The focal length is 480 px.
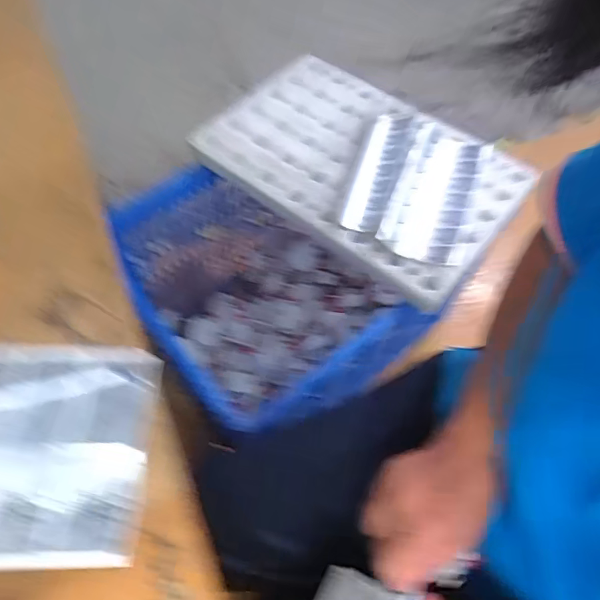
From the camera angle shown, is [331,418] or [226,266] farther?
[226,266]

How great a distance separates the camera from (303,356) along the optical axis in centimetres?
100.0

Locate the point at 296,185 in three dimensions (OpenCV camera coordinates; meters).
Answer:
(-0.007, -0.207, 0.874)

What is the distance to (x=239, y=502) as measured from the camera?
0.430m

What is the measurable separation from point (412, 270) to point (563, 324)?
0.481 meters

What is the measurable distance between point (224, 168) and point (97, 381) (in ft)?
2.159

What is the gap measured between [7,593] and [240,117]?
2.818 feet

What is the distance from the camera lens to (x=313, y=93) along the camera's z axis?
1004 mm

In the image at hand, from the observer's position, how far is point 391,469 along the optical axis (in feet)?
1.217

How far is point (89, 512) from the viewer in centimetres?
28.0

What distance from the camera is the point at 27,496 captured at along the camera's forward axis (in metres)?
0.279

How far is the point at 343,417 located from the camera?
0.470 meters

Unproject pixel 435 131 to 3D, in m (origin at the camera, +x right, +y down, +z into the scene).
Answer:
(0.271, -0.335, 0.966)

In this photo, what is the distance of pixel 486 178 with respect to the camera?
88.7cm

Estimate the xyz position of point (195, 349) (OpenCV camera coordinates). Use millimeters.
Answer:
(-237, 111, 1098)

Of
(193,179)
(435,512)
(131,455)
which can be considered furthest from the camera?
(193,179)

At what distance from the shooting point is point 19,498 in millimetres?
278

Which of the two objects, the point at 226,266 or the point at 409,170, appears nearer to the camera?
the point at 409,170

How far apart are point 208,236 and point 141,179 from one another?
0.483 m

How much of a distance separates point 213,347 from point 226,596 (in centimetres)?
83.4

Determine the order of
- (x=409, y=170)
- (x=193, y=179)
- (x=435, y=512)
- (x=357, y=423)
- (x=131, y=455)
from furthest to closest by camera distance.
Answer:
(x=193, y=179) → (x=409, y=170) → (x=357, y=423) → (x=435, y=512) → (x=131, y=455)

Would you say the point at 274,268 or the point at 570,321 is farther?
the point at 274,268

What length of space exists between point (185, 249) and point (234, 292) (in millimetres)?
188
